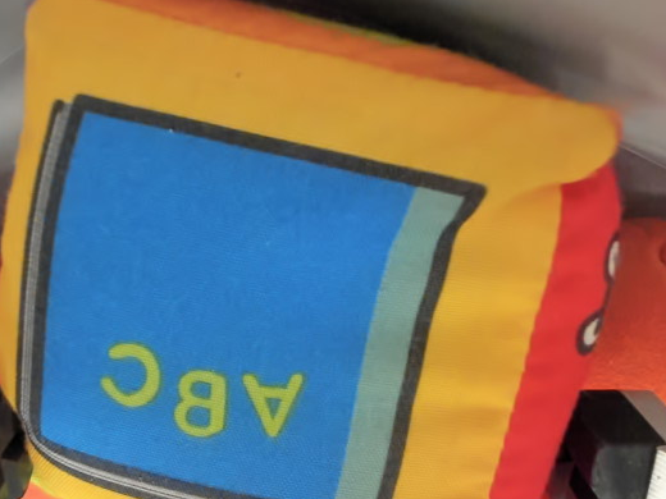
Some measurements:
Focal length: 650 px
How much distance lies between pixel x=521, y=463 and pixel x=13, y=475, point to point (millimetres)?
Around 73 millimetres.

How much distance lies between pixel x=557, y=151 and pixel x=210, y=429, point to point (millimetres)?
Around 56 millimetres.

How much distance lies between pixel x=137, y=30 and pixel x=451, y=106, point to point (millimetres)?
Around 39 millimetres.

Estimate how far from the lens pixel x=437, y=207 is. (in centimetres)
Around 7.8 centimetres.

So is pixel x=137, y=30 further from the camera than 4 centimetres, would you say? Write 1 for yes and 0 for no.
1

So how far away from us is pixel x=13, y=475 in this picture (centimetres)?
Around 9.6 centimetres.

